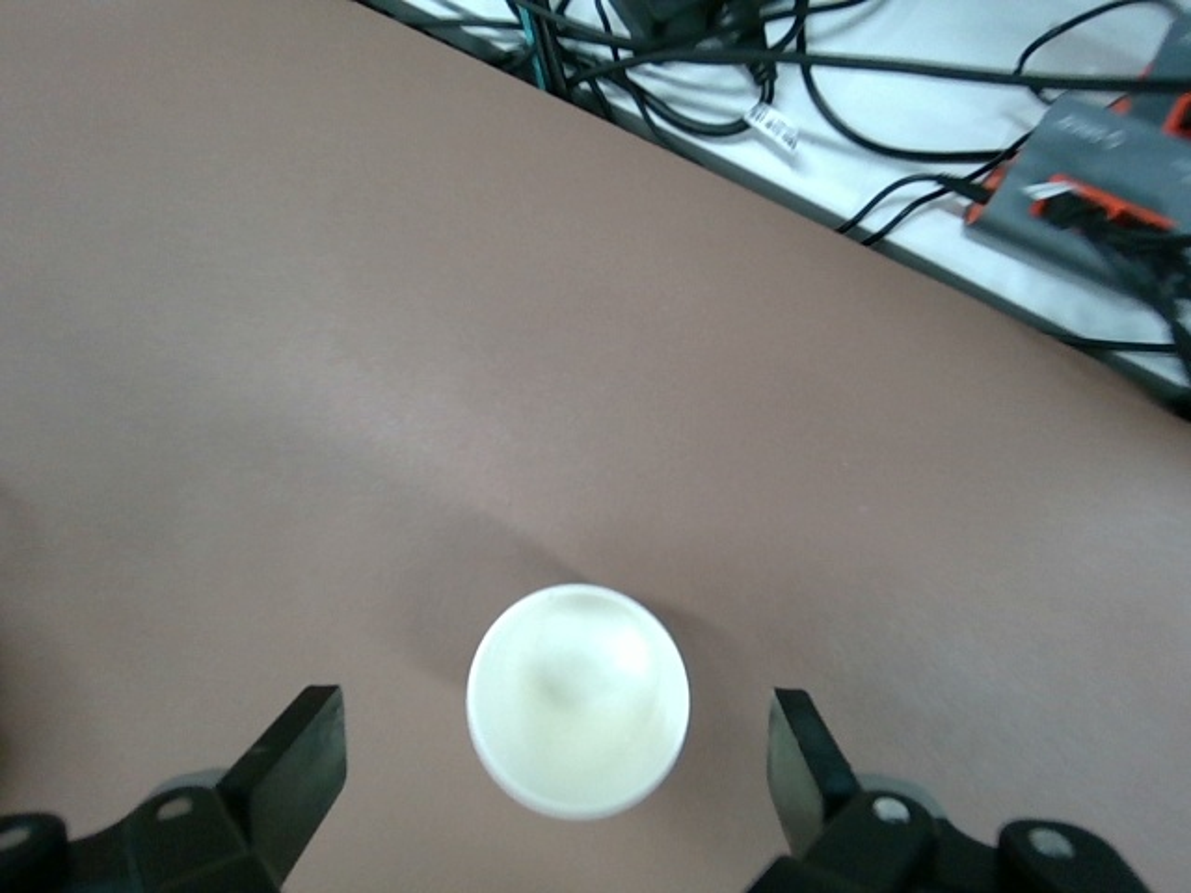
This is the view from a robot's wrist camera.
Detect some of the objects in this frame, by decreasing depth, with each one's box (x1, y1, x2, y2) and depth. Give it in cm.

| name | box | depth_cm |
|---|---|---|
| black cable | [795, 0, 997, 164] | 34.9 |
| gray electronic box | [971, 97, 1191, 281] | 31.2 |
| white bowl | [467, 584, 690, 819] | 26.5 |

